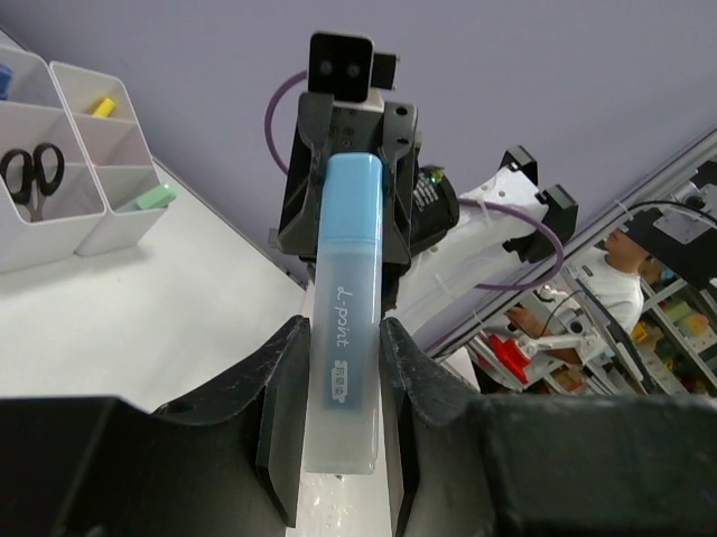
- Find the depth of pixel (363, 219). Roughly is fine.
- Pixel (363, 219) sits about 15 centimeters away.
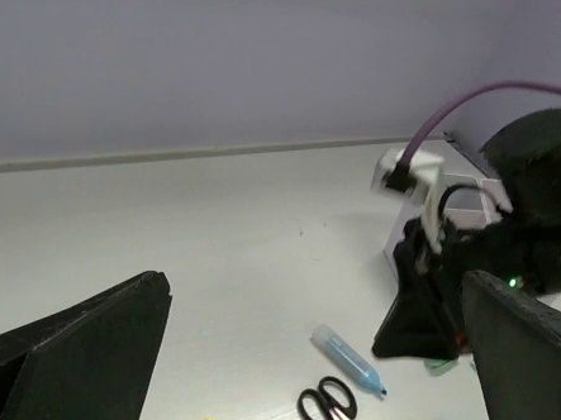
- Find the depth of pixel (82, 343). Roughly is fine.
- Pixel (82, 343) sits about 11 centimeters away.
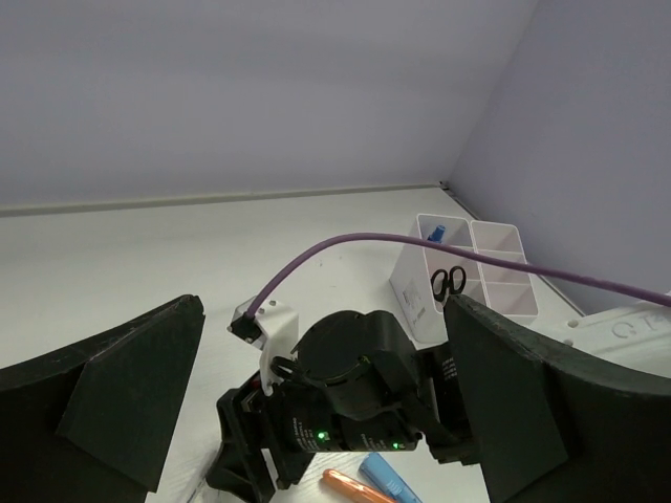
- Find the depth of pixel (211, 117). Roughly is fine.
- Pixel (211, 117) sits about 68 centimeters away.
